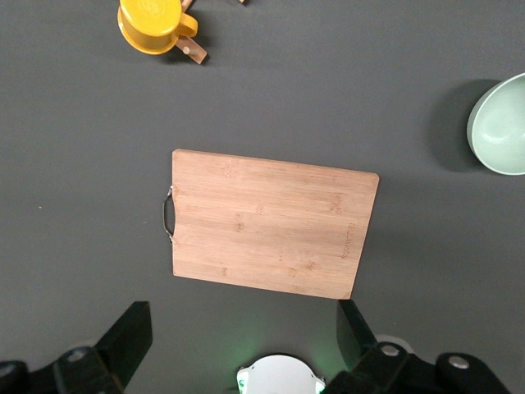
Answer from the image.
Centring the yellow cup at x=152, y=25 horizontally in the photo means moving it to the right.
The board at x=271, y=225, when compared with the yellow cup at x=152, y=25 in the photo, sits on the right.
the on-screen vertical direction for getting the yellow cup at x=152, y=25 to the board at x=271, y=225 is down
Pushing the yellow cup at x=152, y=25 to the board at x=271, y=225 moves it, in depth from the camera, farther
